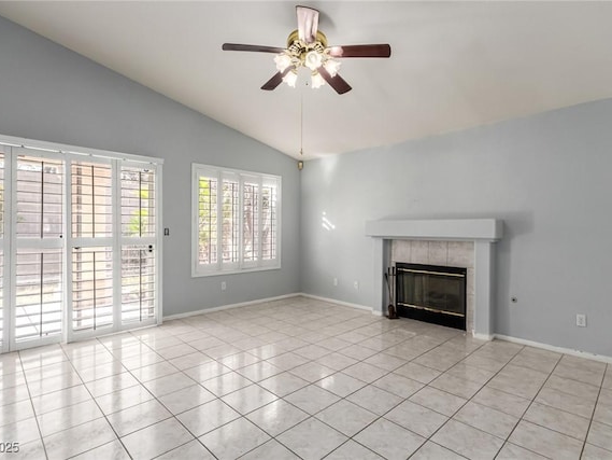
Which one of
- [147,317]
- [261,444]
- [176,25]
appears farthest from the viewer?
[147,317]

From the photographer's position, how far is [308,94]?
4.10 metres

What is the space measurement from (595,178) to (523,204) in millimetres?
676

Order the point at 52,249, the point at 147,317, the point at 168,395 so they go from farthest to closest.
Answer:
the point at 147,317 → the point at 52,249 → the point at 168,395

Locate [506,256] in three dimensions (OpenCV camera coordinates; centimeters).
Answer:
(241, 33, 407)

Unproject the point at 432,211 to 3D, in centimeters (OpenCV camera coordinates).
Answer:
(177, -25, 470)

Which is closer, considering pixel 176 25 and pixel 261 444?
pixel 261 444

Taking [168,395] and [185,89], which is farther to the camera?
[185,89]

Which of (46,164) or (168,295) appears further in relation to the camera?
(168,295)

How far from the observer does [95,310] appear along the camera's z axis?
4095mm

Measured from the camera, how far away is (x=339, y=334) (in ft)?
14.0

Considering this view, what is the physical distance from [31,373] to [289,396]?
2.45m

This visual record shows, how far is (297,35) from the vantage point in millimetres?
2648

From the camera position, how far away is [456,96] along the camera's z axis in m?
3.71

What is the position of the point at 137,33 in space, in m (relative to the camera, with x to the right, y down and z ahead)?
(-1.73, -2.01, 3.42)

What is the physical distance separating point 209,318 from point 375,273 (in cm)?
261

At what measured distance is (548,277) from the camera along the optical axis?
148 inches

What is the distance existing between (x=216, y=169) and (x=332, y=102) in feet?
7.09

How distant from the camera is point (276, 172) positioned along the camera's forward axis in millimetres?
6174

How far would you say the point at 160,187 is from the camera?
4645 mm

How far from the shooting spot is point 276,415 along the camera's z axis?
243 cm

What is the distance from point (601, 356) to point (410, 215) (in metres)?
2.58

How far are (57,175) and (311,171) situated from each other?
3.95 m
